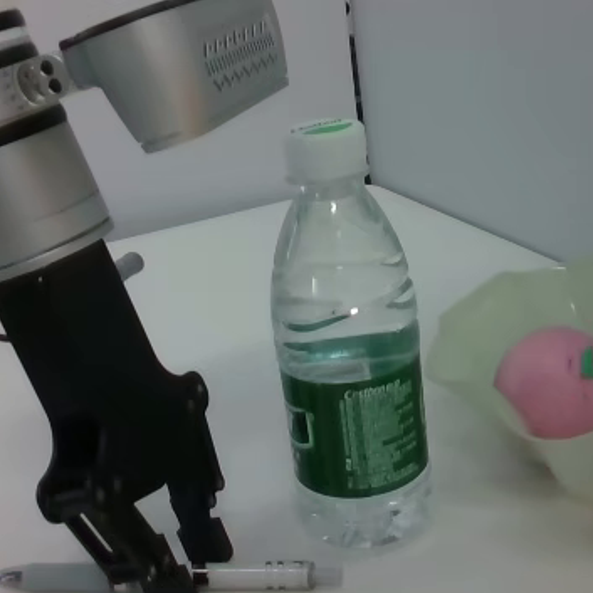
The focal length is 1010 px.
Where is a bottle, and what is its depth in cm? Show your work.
Pixel: (343, 296)
Edges: (325, 122), (368, 546)
Size in pixels = sqrt((368 - 325)**2 + (546 - 122)**2) = 426 px
Real size ~ 18.0 cm
Depth = focal length * real size / size in pixels = 1010 * 18.0 / 426 = 42.7 cm
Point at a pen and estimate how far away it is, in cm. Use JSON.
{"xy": [279, 577], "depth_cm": 41.5}
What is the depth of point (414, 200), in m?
0.923
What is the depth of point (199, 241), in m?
0.859
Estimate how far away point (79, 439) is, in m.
0.372
